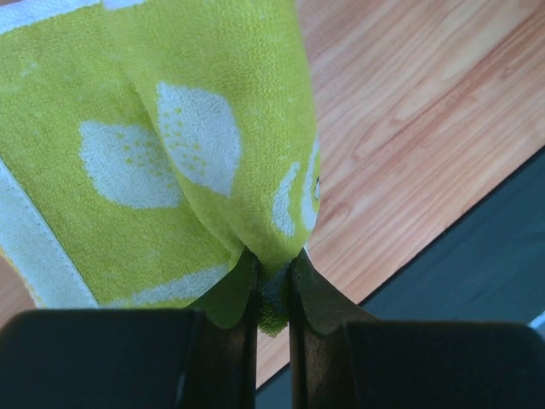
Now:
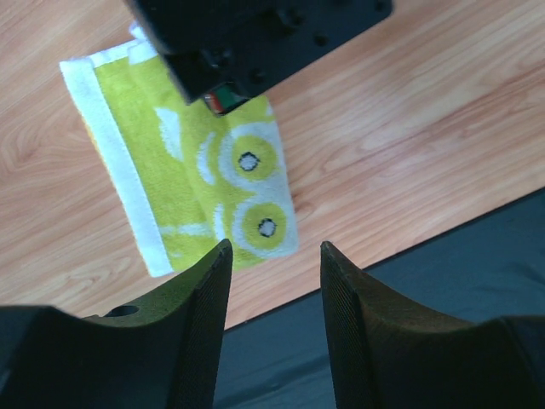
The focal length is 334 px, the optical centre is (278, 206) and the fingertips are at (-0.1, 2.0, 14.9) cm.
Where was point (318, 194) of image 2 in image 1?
[353, 190]
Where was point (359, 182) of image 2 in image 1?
[399, 161]
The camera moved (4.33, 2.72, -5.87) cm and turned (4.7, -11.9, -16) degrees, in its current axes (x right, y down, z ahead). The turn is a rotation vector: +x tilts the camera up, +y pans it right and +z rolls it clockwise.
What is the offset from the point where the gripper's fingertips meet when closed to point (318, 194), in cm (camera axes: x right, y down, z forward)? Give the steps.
Match in image 1: (353, 190)
Lens distortion: small
Without the rotation = (353, 190) rotated by (-4.7, 11.9, 16) degrees = (428, 250)
Parallax in x = 428 − 318 = 110 px
Pixels from centre = 428 − 278 = 150 px
Depth = (focal length × move right − pixels from centre × move ahead) / parallax = (334 × 4.33 − 150 × (-5.87)) / 110 = (1446.22 − (-880.5)) / 110 = 2326.72 / 110 = 21.2 cm
Right of the camera = (x − centre x) × depth / focal length = (318 − 278) × 21.2 / 334 = 2.5 cm
Down from the camera = (y − centre y) × depth / focal length = (194 − 206) × 21.2 / 334 = -0.8 cm
Offset = (right, down, depth) − fingertips = (2.5, -0.8, 21.2) − (-0.1, 2.0, 14.9) = (2.6, -2.8, 6.3) cm
Between the fingers? no
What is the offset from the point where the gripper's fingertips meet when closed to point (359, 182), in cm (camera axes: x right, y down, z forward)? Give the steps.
Match in image 1: (399, 161)
Lens distortion: small
Without the rotation = (399, 161) rotated by (-4.7, 11.9, 16) degrees = (489, 234)
Parallax in x = 489 − 359 = 130 px
Pixels from centre = 489 − 278 = 211 px
Depth = (focal length × move right − pixels from centre × move ahead) / parallax = (334 × 4.33 − 211 × (-5.87)) / 130 = (1446.22 − (-1238.57)) / 130 = 2684.79 / 130 = 20.7 cm
Right of the camera = (x − centre x) × depth / focal length = (359 − 278) × 20.7 / 334 = 5.0 cm
Down from the camera = (y − centre y) × depth / focal length = (182 − 206) × 20.7 / 334 = -1.5 cm
Offset = (right, down, depth) − fingertips = (5.0, -1.5, 20.7) − (-0.1, 2.0, 14.9) = (5.1, -3.5, 5.8) cm
Between the fingers? no
